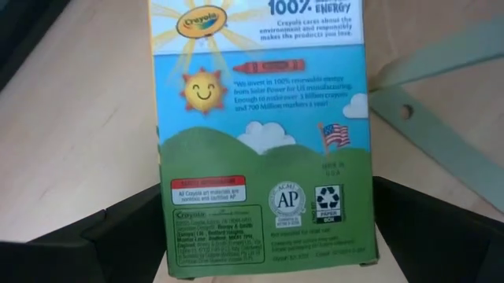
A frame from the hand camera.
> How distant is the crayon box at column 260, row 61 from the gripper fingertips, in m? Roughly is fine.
0.05 m.
